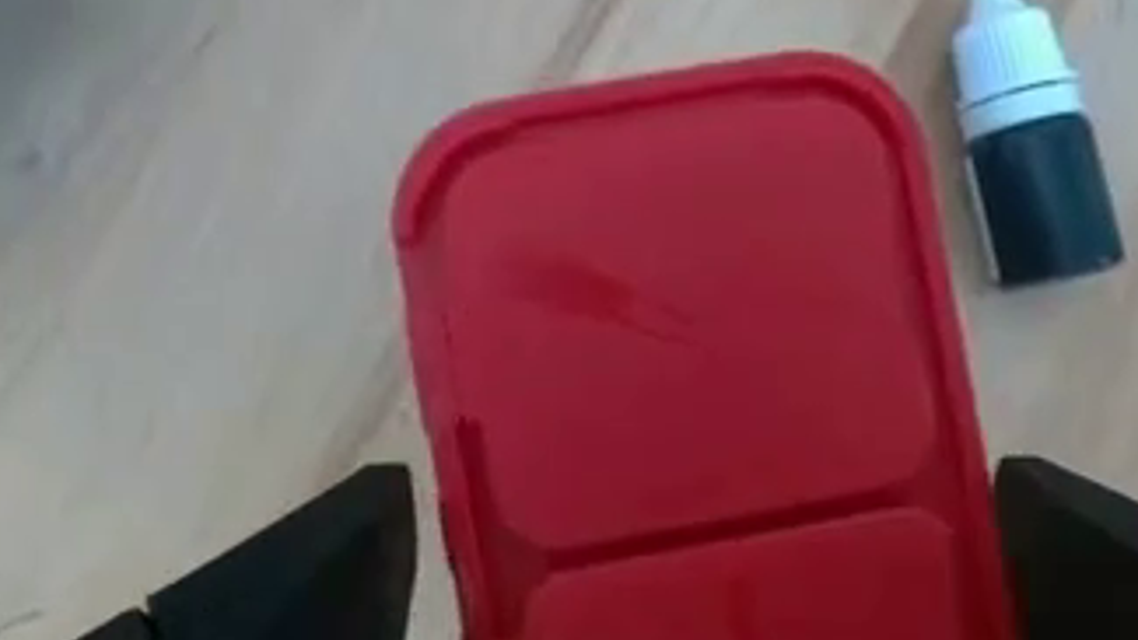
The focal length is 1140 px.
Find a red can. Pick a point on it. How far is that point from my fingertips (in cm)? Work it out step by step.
Where the fingertips would meet: at (695, 499), depth: about 11.0 cm
Red can: at (709, 449), depth: about 9.5 cm
Forward = object depth - fingertip depth = 9.5 - 11.0 = -1.5 cm
Right of the fingertips: about 0.0 cm
Down from the fingertips: about -0.7 cm
Total distance = sqrt(forward^2 + right^2 + down^2) = sqrt((-1.5)^2 + 0.0^2 + (-0.7)^2) = 1.7 cm
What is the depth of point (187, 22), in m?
0.18
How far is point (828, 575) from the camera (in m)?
0.10
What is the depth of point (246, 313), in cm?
17.9
